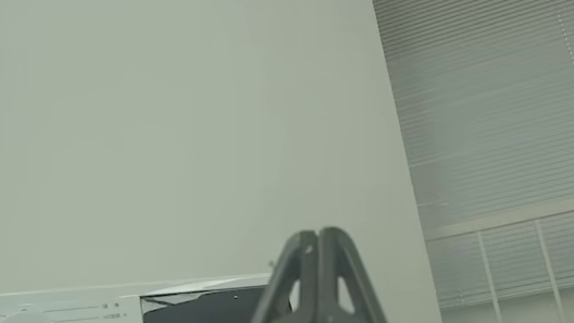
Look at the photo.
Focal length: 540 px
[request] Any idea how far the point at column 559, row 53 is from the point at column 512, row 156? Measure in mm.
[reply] 339 millimetres
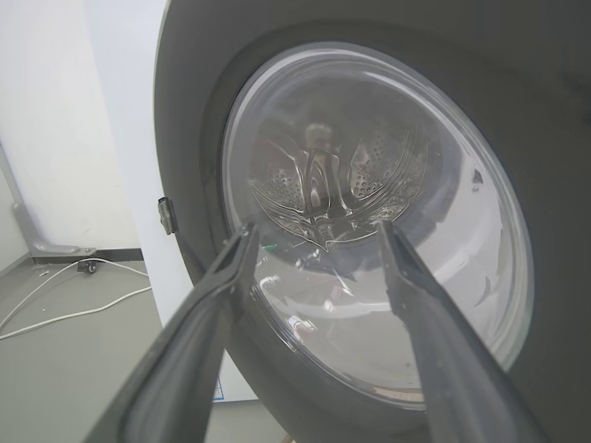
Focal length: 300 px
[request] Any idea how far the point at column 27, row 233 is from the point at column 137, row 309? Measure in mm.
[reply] 524 millimetres
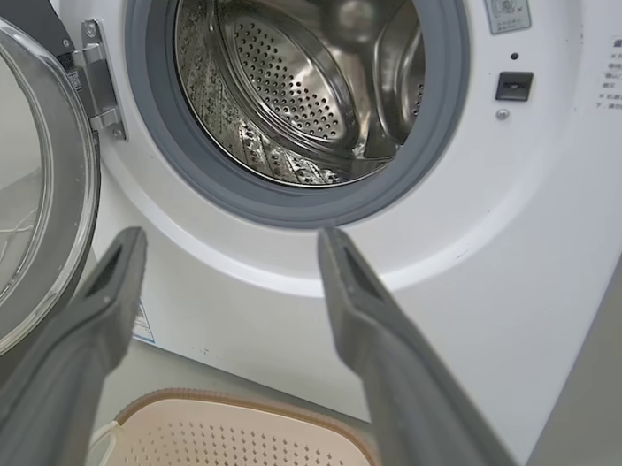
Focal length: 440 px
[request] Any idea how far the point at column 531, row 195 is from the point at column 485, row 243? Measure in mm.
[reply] 58 millimetres
